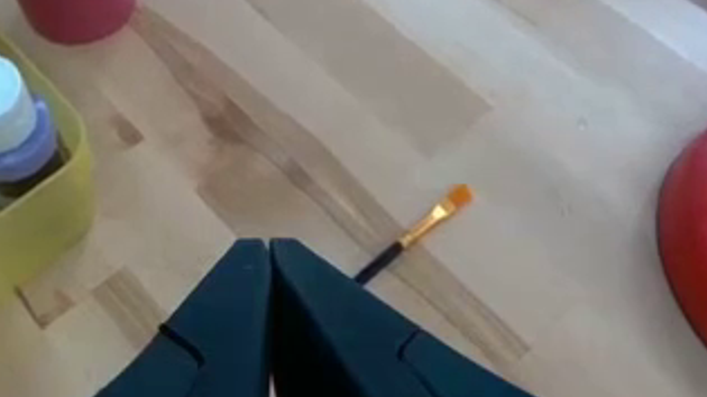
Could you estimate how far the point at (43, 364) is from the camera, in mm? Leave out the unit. 280
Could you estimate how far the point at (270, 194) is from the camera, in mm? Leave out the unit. 323
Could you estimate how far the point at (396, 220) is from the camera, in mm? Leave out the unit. 324
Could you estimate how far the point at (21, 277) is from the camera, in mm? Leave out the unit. 285
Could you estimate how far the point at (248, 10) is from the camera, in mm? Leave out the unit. 365
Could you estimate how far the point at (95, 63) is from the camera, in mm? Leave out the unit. 343
